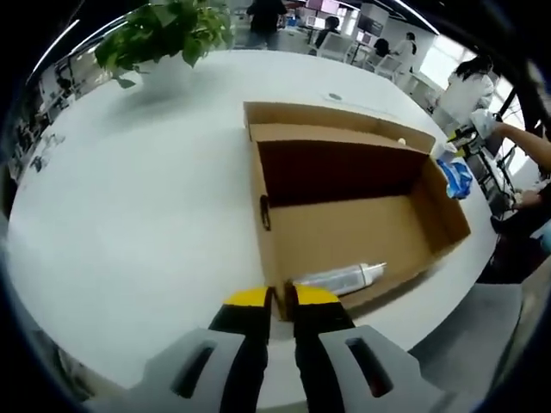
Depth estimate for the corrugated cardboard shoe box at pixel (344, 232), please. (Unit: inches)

The depth is 8.9 in.

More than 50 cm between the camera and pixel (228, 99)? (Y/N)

N

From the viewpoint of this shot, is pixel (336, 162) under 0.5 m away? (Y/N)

Y

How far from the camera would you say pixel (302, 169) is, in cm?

Depth: 20.6 cm.

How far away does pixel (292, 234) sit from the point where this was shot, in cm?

The camera is 21.5 cm from pixel (292, 234).

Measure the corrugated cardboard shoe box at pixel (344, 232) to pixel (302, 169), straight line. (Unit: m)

About 0.099 m apart.

